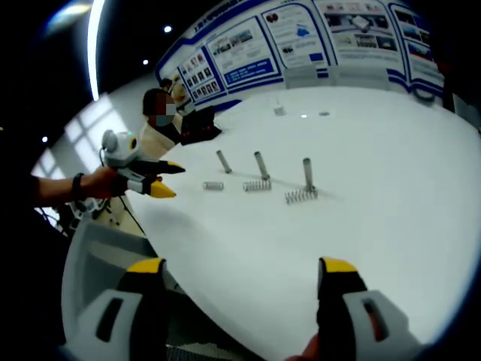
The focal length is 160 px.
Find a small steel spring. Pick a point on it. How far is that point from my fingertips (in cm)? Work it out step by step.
Where the fingertips would meet: at (247, 258), depth ≈ 12.5 cm
Small steel spring: at (254, 186), depth ≈ 29.0 cm
Forward = object depth - fingertip depth = 29.0 - 12.5 = 16.5 cm
Right of the fingertips ≈ 1.7 cm
Down from the fingertips ≈ -6.3 cm
Total distance = √(forward² + right² + down²) = √(16.5² + 1.7² + (-6.3)²) = 17.7 cm
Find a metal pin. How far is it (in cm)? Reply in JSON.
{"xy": [228, 169], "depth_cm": 36.2}
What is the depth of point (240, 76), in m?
2.202
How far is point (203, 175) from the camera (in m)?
0.403
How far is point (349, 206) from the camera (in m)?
0.188
